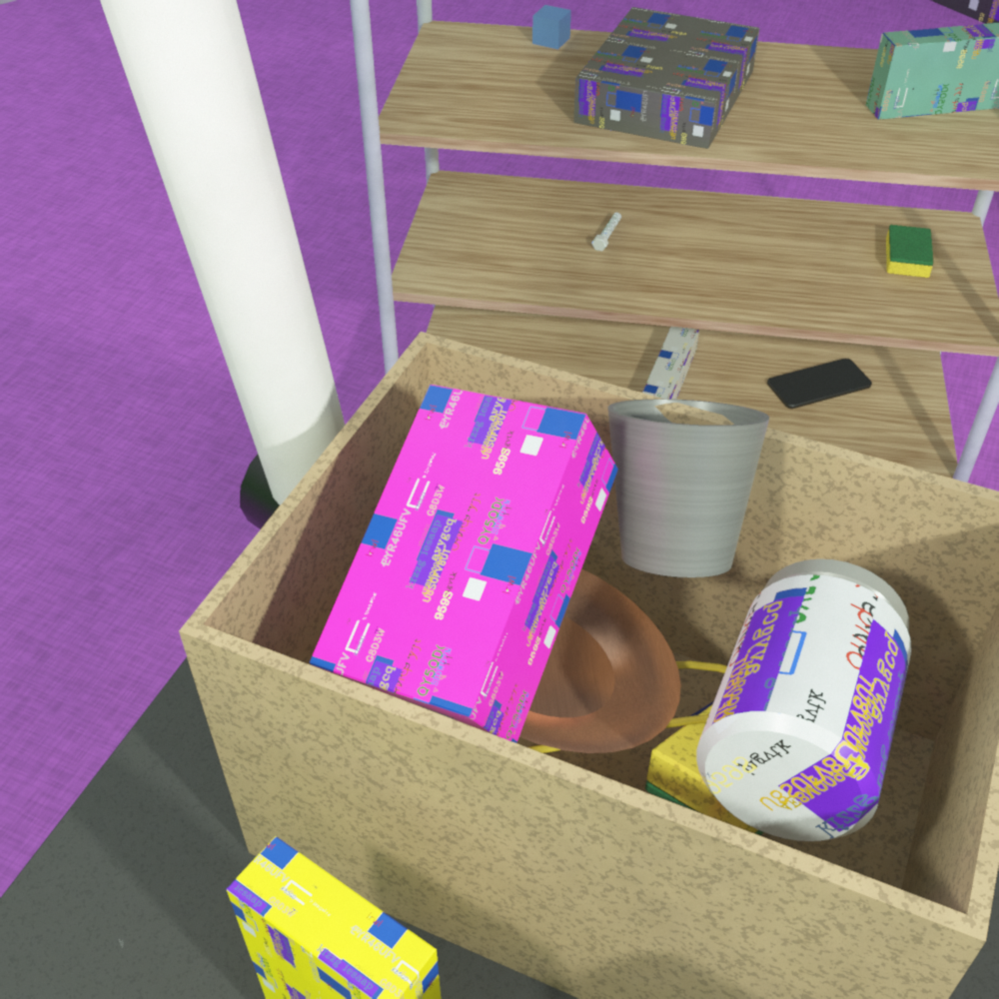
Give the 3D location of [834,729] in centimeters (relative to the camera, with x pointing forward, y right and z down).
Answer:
(53.8, 15.2, 10.5)

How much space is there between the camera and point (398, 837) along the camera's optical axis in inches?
24.70

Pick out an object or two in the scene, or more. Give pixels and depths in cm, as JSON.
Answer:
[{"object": "cup", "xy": [682, 485], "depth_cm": 62.3}, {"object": "jar", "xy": [809, 702], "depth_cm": 54.7}]

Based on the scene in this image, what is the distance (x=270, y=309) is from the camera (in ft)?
2.086

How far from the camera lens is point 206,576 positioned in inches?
72.58

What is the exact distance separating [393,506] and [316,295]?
1838 millimetres

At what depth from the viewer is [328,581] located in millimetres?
702

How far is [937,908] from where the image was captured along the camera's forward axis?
1.558 feet

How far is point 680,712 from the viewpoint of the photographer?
0.800 m

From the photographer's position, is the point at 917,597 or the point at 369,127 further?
the point at 369,127

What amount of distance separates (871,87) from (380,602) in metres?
1.131

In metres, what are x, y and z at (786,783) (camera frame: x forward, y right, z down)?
(0.560, 0.136, 0.134)

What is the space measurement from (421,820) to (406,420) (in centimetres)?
25.4

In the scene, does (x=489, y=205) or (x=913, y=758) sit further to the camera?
(x=489, y=205)

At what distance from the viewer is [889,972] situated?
0.510 meters

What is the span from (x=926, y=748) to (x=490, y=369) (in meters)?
0.380

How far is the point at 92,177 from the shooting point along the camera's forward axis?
268.7 cm
